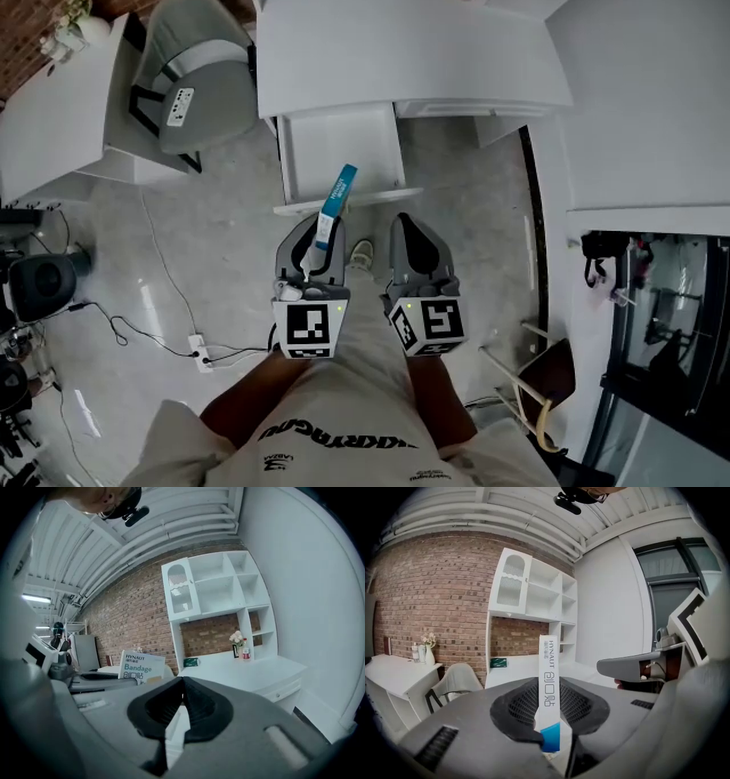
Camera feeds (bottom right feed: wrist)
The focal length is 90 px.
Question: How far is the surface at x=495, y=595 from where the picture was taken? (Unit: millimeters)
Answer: 605 mm

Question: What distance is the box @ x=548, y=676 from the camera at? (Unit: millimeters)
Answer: 92 mm

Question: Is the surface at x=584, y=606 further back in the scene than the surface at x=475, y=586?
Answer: yes

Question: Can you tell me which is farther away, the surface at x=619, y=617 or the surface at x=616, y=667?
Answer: the surface at x=619, y=617

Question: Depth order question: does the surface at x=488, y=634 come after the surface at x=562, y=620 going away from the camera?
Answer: no

